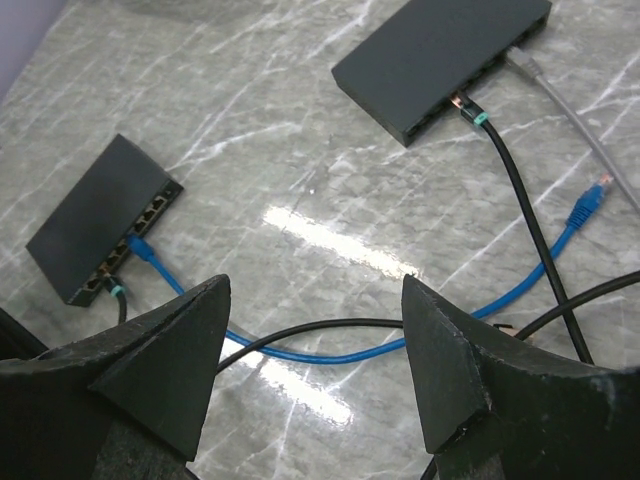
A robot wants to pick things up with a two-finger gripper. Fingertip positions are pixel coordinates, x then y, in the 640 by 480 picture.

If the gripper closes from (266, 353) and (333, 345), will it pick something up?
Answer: No

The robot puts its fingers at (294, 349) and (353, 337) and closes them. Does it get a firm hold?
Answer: No

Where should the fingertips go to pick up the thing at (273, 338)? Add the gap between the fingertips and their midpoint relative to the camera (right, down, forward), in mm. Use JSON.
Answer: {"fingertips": [[314, 309], [319, 379]], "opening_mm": 54, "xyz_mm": [-8, 83, 312]}

